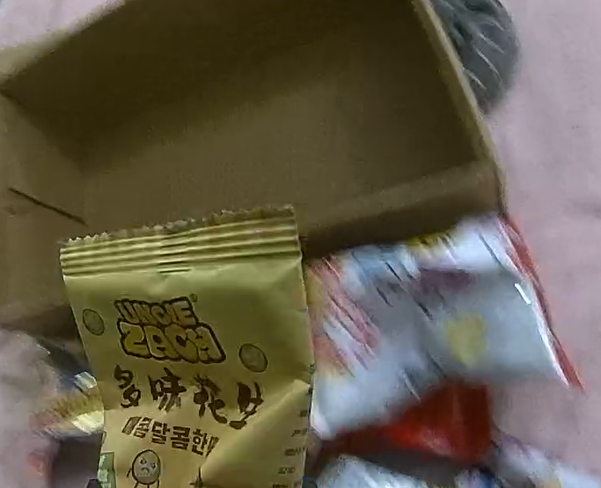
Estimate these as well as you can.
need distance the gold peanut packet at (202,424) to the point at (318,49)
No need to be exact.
32 centimetres
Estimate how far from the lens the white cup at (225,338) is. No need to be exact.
Not in view
